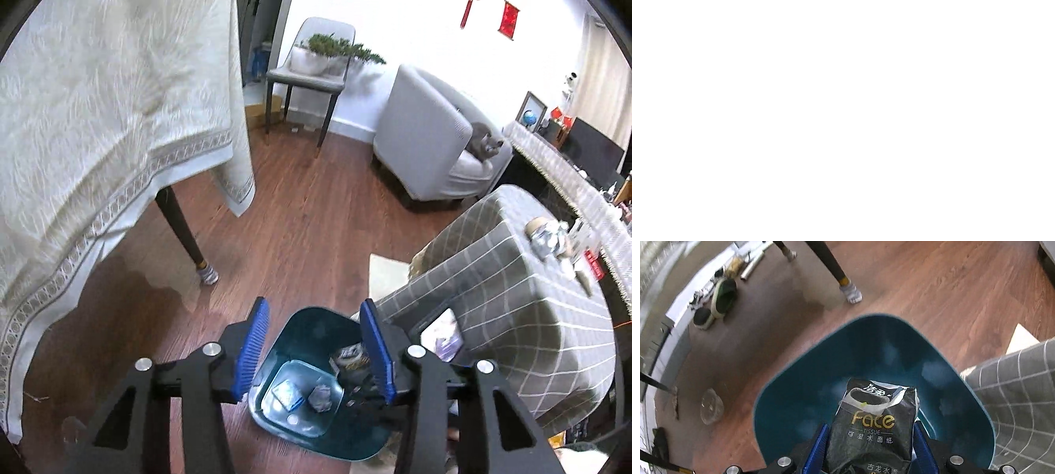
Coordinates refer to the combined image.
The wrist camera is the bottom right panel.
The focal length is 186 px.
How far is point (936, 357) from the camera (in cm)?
18.5
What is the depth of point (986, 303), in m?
0.498
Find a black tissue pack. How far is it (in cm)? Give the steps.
Pixel: (874, 433)
Opposite edges: (831, 425), (912, 442)
Apparent size = sqrt((912 - 831)**2 + (442 - 425)**2) = 83 px
Actual size ~ 5.0 cm
Distance from the camera = focal length * actual size / apparent size = 186 * 5.0 / 83 = 11.2 cm
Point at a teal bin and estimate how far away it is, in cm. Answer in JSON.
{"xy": [774, 397], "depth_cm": 21.1}
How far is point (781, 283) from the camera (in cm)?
69.1
